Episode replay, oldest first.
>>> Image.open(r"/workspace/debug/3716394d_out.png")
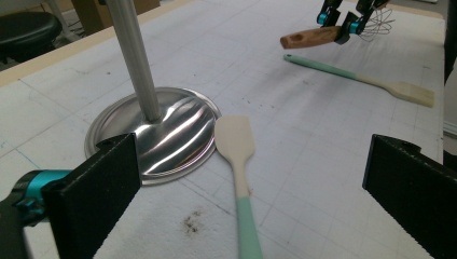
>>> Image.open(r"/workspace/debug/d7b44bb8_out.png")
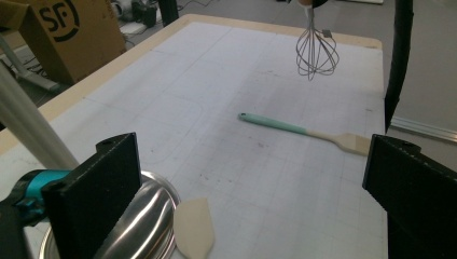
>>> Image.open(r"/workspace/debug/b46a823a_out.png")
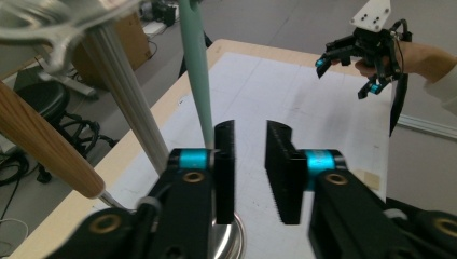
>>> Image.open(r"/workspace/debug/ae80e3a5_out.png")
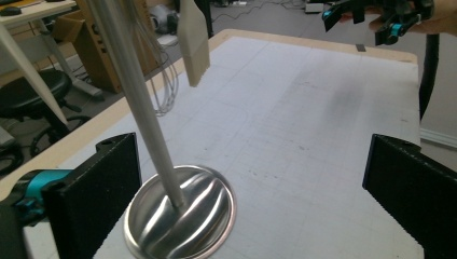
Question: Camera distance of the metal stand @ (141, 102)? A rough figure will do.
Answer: The camera is 19 centimetres from the metal stand @ (141, 102).

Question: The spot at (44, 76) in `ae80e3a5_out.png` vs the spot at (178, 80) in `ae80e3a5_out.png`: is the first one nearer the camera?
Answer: No.

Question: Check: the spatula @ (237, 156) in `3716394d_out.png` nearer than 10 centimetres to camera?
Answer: No.

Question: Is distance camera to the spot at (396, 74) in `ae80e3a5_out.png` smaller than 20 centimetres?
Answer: No.

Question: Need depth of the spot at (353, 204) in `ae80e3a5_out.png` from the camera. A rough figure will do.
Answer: The depth is 30 centimetres.

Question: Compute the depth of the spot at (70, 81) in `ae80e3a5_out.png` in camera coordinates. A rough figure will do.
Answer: The depth is 106 centimetres.

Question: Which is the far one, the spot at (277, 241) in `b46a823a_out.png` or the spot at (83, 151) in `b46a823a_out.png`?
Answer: The spot at (83, 151) in `b46a823a_out.png`, I'd say.

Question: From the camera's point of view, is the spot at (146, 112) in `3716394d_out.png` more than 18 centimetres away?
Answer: Yes.

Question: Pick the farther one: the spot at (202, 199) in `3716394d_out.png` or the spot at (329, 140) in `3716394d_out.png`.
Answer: I think the spot at (329, 140) in `3716394d_out.png`.

